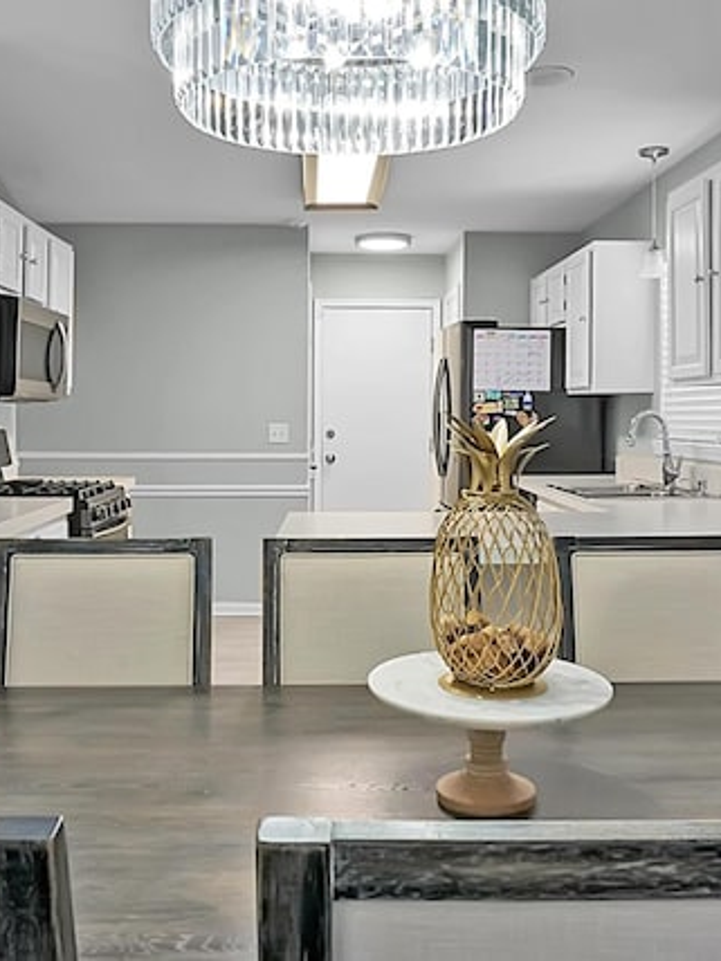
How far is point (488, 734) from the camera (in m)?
1.198
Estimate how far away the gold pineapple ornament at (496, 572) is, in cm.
126.6
